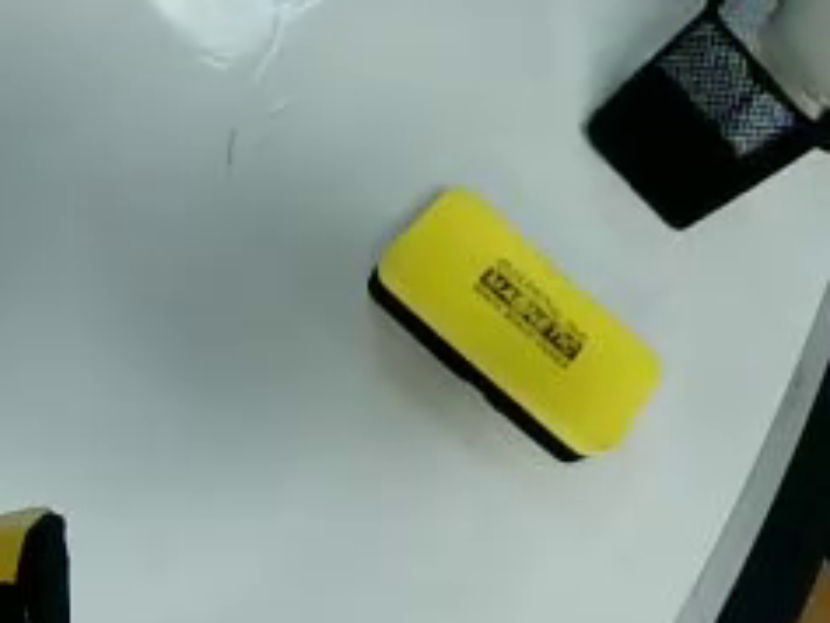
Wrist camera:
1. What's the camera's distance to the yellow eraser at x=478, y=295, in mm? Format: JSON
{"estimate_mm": 266}
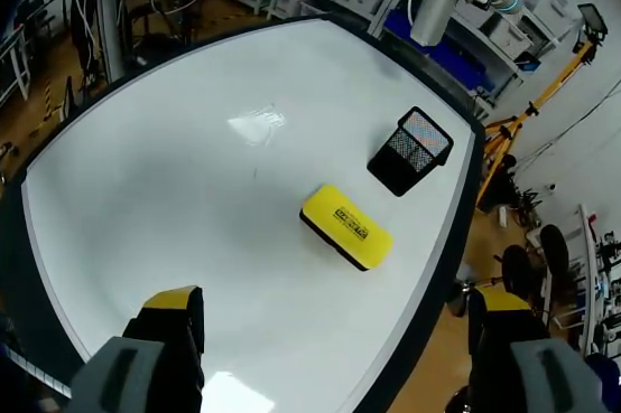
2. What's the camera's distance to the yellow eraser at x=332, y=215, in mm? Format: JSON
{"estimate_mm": 266}
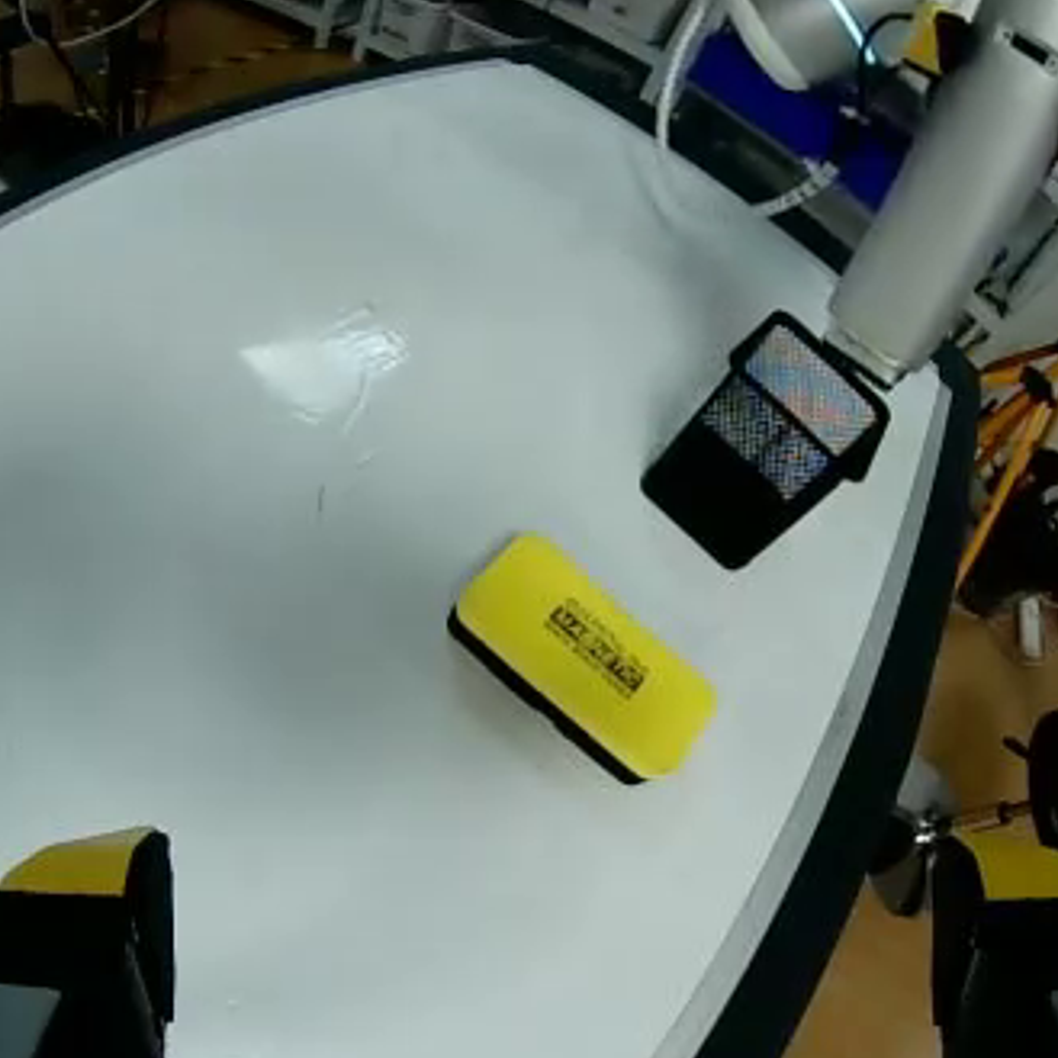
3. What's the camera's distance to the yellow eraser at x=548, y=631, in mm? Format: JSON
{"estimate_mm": 266}
